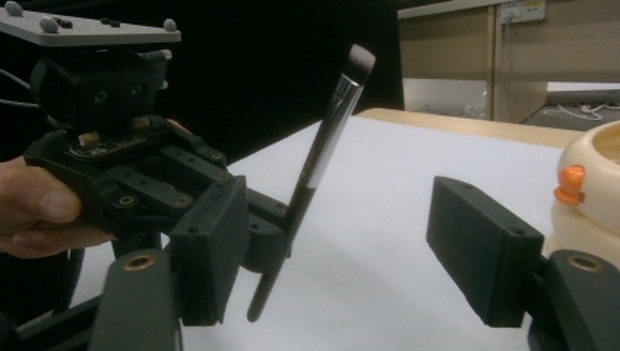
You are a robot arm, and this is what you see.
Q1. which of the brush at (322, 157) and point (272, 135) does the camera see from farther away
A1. It's point (272, 135).

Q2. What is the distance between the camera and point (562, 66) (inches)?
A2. It's about 52 in away.

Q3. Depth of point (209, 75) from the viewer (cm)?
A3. 93 cm or so.

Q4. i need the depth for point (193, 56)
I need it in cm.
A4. 90 cm from the camera.

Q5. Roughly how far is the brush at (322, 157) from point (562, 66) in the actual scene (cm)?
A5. ~166 cm

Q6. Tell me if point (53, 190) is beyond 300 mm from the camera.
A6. No.

